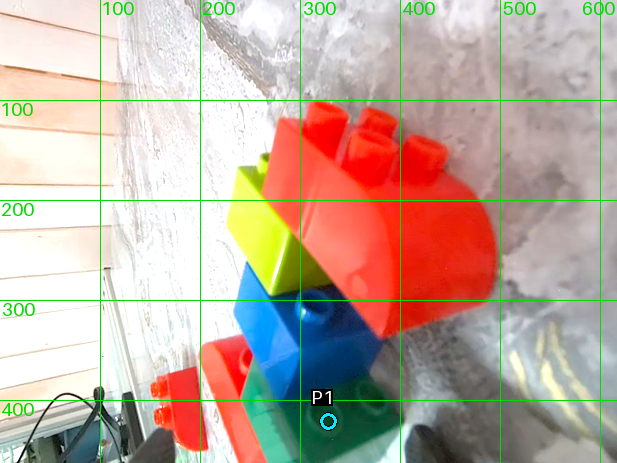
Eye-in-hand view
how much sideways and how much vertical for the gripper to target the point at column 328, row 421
right 0.008 m / up 0.008 m
